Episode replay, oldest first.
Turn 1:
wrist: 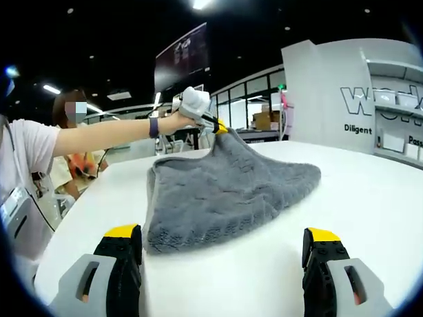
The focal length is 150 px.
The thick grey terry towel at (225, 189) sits 21.9 centimeters from the camera.
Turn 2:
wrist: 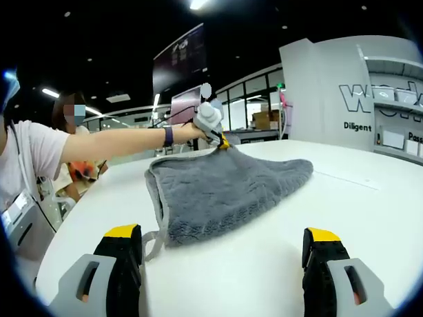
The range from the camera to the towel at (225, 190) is 20.4 centimeters.
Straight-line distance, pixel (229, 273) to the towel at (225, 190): 12.3 centimeters.
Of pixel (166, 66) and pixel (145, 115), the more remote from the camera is pixel (145, 115).
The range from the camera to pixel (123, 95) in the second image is 408.1 centimeters.
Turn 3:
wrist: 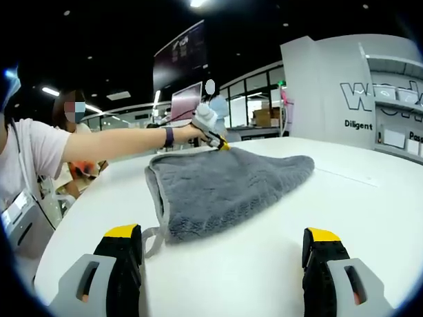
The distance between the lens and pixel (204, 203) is 16.7 centimeters.
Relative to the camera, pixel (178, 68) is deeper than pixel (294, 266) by 67.7 centimeters.
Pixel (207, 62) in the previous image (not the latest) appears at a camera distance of 62.8 centimeters.
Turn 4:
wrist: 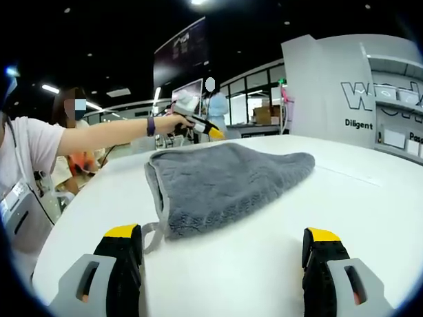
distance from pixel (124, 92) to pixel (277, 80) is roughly 496.2 centimeters
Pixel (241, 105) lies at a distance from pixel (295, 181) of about 472.1 centimeters.
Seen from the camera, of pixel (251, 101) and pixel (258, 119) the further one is pixel (251, 101).
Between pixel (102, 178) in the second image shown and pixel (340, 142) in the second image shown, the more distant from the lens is pixel (340, 142) in the second image shown.
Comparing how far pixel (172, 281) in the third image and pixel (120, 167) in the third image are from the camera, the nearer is pixel (172, 281) in the third image.
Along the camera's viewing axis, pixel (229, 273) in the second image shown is 9.1 centimeters out.
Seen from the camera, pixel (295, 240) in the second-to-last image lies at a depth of 10.7 centimeters.
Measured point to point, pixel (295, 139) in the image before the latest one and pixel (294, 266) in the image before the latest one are 90.4 centimeters apart.
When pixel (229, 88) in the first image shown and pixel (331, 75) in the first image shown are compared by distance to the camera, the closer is pixel (331, 75) in the first image shown.
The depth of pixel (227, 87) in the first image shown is 490.7 centimeters.
